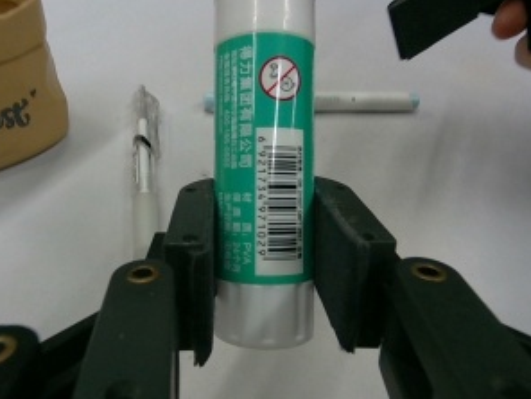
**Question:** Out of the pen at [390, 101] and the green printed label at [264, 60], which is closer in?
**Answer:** the green printed label

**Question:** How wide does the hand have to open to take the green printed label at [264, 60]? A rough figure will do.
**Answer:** 2 cm

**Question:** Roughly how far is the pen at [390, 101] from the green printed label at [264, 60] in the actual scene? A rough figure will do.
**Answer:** 21 cm

